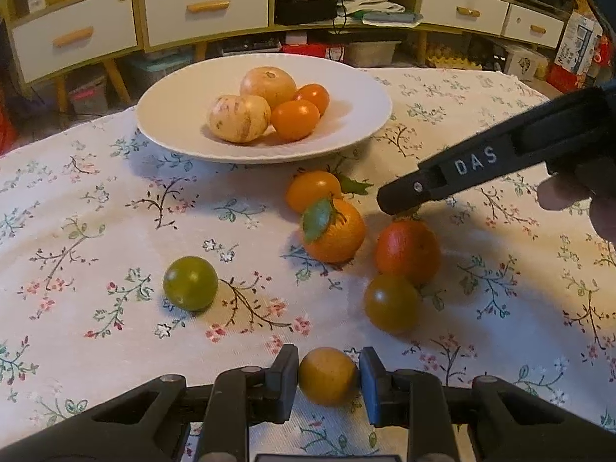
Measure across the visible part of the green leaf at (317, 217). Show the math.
Actual span ~ 2.3 cm
Endpoints: (303, 234), (331, 202)
Span in pixels = sqrt((331 - 303)**2 + (234 - 202)**2) = 43 px
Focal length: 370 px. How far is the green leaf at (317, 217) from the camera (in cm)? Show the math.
Distance from the camera = focal length * actual span / span in pixels = 370 * 2.3 / 43 = 19.8 cm
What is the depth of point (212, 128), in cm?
25.7
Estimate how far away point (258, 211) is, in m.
0.243
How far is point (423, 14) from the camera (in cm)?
106.0
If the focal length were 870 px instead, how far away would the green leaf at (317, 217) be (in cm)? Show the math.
Distance from the camera = focal length * actual span / span in pixels = 870 * 2.3 / 43 = 46.5 cm
